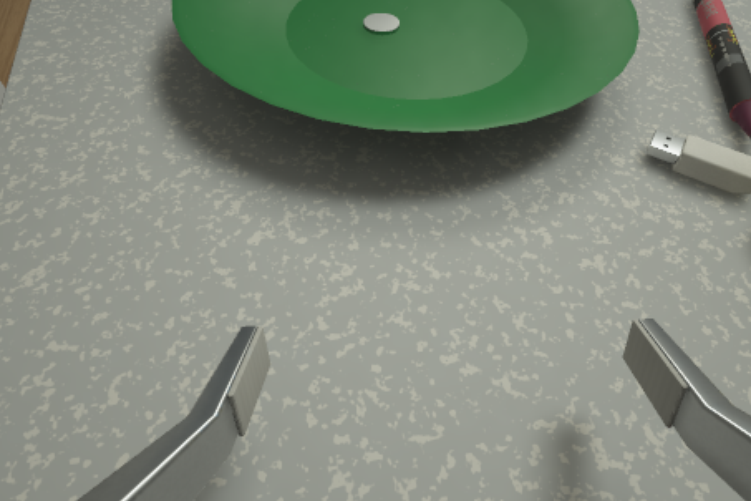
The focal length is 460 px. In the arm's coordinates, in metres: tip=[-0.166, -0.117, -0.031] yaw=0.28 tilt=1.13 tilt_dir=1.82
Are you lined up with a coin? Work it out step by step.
Coin: at (382, 24)
Where the gripper would land if it went straight down: (438, 374)
Gap right in the picture ≈ -0.018 m
Gap up in the picture ≈ 0.183 m
Picture right, in the arm's axes = (cos(yaw), sin(yaw)) = (cos(0.28), sin(0.28)) = (0.961, 0.276)
Picture up, in the arm's axes = (-sin(yaw), cos(yaw)) = (-0.276, 0.961)
Move = gap right × picture right + gap up × picture up = -0.018 × (0.961, 0.276) + 0.183 × (-0.276, 0.961) = (-0.068, 0.171) m
Goal = tip + move = (-0.166, -0.117) + (-0.068, 0.171) = (-0.234, 0.054) m
Length of the move = √((-0.068)² + 0.171²) = 0.184 m
Lined up (within 0.02 m)? 0.184 ≥ 0.02, so no
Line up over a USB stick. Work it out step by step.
USB stick: at (707, 161)
Where the gripper would land if it went straight down: (438, 374)
Gap right in the picture ≈ 0.109 m
Gap up in the picture ≈ 0.083 m
Picture right, in the arm's axes = (cos(yaw), sin(yaw)) = (cos(0.28), sin(0.28)) = (0.961, 0.276)
Picture up, in the arm's axes = (-sin(yaw), cos(yaw)) = (-0.276, 0.961)
Move = gap right × picture right + gap up × picture up = 0.109 × (0.961, 0.276) + 0.083 × (-0.276, 0.961) = (0.082, 0.110) m
Goal = tip + move = (-0.166, -0.117) + (0.082, 0.110) = (-0.084, -0.007) m
Length of the move = √(0.082² + 0.110²) = 0.137 m
Lined up to begin with (within 0.02 m)? 0.137 ≥ 0.02, so no
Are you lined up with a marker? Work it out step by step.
Marker: at (728, 58)
Where the gripper would land if it went straight down: (438, 374)
Gap right in the picture ≈ 0.149 m
Gap up in the picture ≈ 0.154 m
Picture right, in the arm's axes = (cos(yaw), sin(yaw)) = (cos(0.28), sin(0.28)) = (0.961, 0.276)
Picture up, in the arm's axes = (-sin(yaw), cos(yaw)) = (-0.276, 0.961)
Move = gap right × picture right + gap up × picture up = 0.149 × (0.961, 0.276) + 0.154 × (-0.276, 0.961) = (0.101, 0.189) m
Goal = tip + move = (-0.166, -0.117) + (0.101, 0.189) = (-0.065, 0.072) m
Length of the move = √(0.101² + 0.189²) = 0.214 m
Lined up (within 0.02 m)? 0.214 ≥ 0.02, so no
